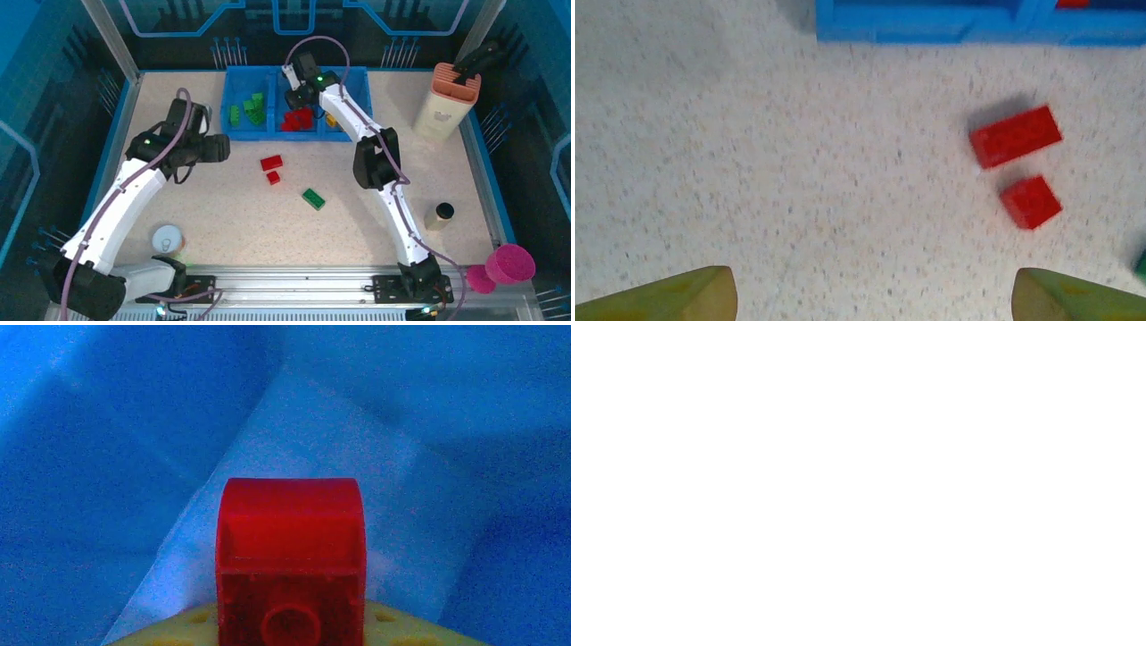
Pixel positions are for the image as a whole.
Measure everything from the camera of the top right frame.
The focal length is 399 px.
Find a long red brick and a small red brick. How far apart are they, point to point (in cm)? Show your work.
Long red brick: at (1015, 135), depth ~ 30.5 cm
Small red brick: at (1031, 201), depth ~ 29.7 cm
Difference across the image ~ 5.1 cm
Depth difference = 30.5 - 29.7 = 0.8 cm
Total distance = sqrt(difference across the image**2 + depth difference**2) = sqrt(5.1**2 + 0.8**2) = 5.2 cm
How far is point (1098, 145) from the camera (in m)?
0.334
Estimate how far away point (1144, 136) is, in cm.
33.9
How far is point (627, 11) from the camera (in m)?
0.315
